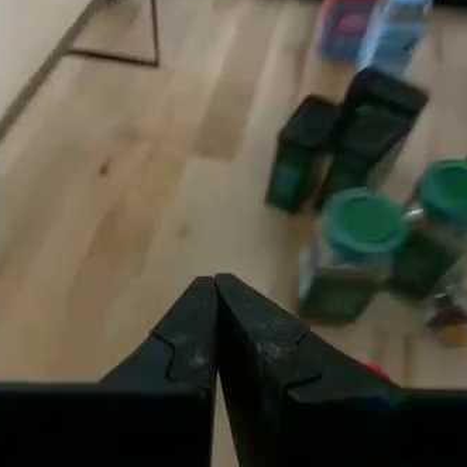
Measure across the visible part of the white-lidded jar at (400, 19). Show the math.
Actual size: about 4.8 cm
Edge pixels: (374, 10), (423, 28)
Size in the image = sqrt((423 - 374)^2 + (28 - 10)^2) = 52 px
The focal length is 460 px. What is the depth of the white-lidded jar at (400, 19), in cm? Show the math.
Distance from the camera = focal length * actual size / size in the image = 460 * 4.8 / 52 = 42.5 cm
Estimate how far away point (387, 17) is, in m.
0.427
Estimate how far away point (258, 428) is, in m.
0.071
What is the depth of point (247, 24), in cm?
56.5
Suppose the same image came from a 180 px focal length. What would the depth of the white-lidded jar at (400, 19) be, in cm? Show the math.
Distance from the camera = focal length * actual size / size in the image = 180 * 4.8 / 52 = 16.6 cm
